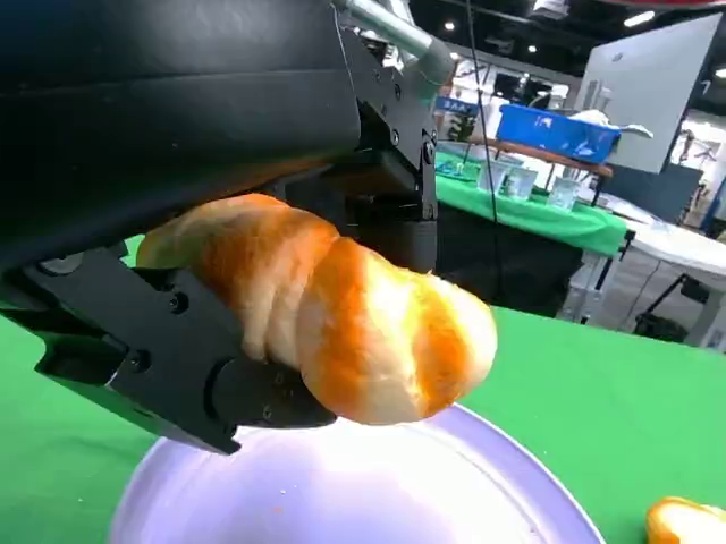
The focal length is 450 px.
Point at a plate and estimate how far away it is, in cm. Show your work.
Position in the image: (342, 499)
Edge pixels: (133, 474), (551, 474)
Span in the image = 551 - 133 = 418 px
Real span: about 18.7 cm
Depth = focal length * real span / span in the image = 450 * 18.7 / 418 = 20.1 cm
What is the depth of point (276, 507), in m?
0.188
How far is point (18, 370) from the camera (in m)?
0.238
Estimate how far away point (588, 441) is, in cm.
29.2
